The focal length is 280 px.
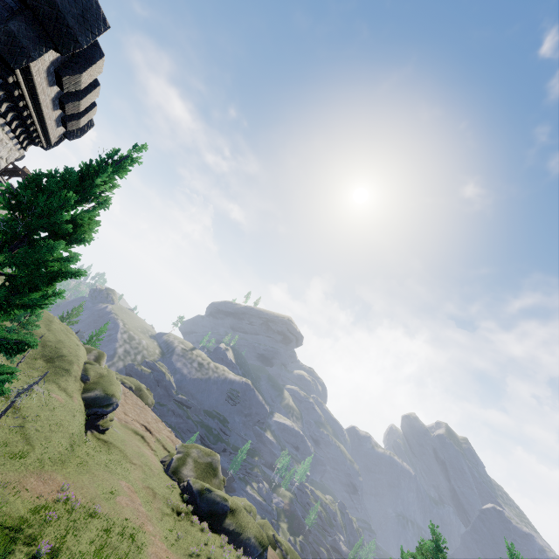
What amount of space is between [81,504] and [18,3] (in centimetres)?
2778

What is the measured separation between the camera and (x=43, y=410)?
1013 inches

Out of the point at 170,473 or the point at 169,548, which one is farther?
the point at 170,473

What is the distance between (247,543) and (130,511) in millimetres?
11719

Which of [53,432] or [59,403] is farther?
[59,403]

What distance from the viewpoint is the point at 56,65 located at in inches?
377

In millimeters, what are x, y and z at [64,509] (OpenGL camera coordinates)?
(-14046, -15015, -18234)

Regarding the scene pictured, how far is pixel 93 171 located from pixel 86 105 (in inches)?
339

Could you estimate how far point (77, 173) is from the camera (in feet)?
22.7

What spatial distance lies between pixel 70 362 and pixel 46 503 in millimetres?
24713

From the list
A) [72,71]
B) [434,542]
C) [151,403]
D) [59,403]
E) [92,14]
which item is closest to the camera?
[92,14]

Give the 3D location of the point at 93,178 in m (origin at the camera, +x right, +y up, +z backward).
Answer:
(-4.81, 2.62, -7.25)

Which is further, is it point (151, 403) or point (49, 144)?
point (151, 403)

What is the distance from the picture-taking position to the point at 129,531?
2097cm

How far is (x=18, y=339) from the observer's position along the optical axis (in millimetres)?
7570

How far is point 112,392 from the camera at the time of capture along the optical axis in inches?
1453

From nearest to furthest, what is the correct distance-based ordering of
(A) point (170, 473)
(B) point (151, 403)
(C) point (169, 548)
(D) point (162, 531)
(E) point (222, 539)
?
1. (C) point (169, 548)
2. (D) point (162, 531)
3. (E) point (222, 539)
4. (A) point (170, 473)
5. (B) point (151, 403)

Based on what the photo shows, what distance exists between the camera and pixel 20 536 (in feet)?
46.9

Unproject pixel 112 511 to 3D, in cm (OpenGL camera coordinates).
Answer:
(-1234, -1711, -2062)

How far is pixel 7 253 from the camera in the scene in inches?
266

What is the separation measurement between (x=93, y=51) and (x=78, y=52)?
50 centimetres

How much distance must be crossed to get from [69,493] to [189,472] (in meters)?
20.3

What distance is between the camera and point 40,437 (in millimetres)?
22422
